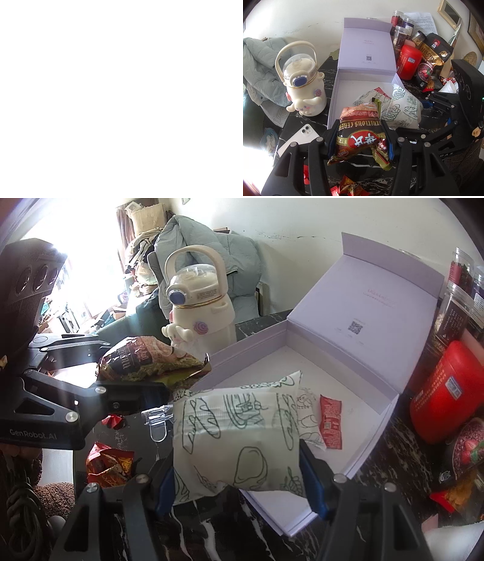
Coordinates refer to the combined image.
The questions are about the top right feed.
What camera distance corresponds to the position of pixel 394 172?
0.166 meters

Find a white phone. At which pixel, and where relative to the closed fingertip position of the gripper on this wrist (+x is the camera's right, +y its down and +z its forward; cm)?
[298, 139], offset (-16.6, 7.9, 5.7)

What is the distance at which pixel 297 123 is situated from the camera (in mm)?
224

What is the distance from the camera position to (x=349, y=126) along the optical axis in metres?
0.083

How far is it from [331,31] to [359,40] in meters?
0.293

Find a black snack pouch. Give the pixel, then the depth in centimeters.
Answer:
[432,58], 29.2 centimeters

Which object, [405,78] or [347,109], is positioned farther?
[405,78]

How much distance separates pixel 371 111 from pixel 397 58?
0.387m

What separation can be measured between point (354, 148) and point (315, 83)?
161mm

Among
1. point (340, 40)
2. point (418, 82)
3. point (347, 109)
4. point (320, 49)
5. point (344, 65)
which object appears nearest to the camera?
point (347, 109)

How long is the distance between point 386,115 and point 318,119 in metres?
0.203

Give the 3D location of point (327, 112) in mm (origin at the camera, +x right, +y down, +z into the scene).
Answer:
(-98, 48, 264)

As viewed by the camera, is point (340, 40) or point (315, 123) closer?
point (315, 123)

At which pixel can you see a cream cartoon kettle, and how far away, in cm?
(303,90), 16.3 cm

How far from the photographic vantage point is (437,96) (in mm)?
147

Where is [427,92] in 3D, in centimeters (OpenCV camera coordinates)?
(32.5, -2.0, 36.9)

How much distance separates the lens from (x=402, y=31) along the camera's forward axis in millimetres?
301

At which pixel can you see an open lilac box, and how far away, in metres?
(365, 75), 0.346 metres

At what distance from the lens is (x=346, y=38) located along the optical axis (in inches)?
13.16

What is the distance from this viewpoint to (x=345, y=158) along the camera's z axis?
0.073m

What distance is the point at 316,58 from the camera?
0.550 ft

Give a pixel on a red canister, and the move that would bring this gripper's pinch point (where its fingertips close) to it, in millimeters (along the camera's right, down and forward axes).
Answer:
(408, 62), offset (205, -182, 206)
